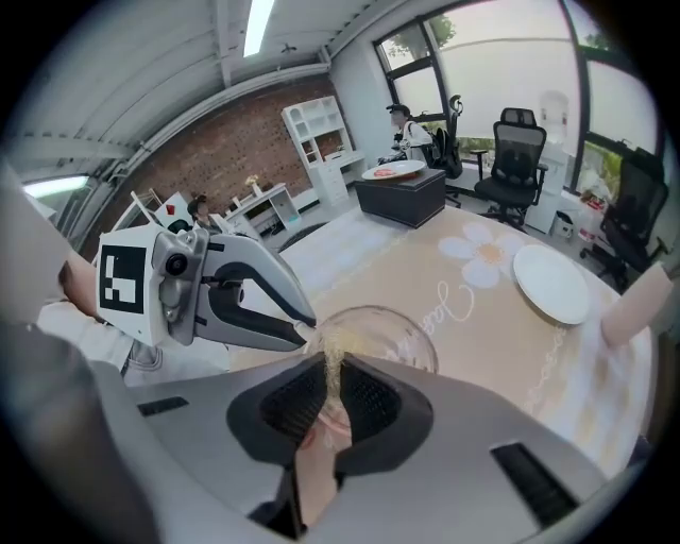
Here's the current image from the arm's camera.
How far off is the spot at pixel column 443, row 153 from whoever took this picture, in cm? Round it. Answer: 127 cm
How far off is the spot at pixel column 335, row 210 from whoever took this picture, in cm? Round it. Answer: 261 cm
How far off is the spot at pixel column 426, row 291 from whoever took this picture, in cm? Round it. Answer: 22 cm
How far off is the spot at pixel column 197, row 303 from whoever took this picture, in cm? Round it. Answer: 10 cm
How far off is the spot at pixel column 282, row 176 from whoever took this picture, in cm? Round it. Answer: 265 cm
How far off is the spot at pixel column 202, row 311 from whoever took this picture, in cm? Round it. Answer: 10 cm
